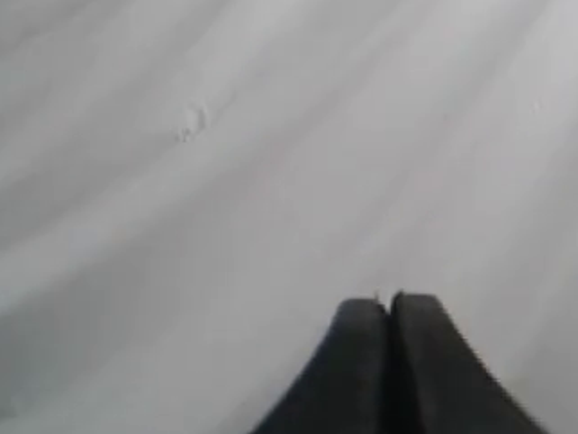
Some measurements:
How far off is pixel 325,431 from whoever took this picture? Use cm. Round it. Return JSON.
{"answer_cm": 8}
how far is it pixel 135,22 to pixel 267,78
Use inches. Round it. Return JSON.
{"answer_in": 5}
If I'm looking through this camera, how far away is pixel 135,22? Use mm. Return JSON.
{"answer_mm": 881}
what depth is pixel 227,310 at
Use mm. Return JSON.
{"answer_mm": 895}
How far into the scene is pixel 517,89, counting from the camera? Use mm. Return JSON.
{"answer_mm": 872}
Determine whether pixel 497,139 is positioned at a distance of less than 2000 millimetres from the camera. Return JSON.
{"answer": true}
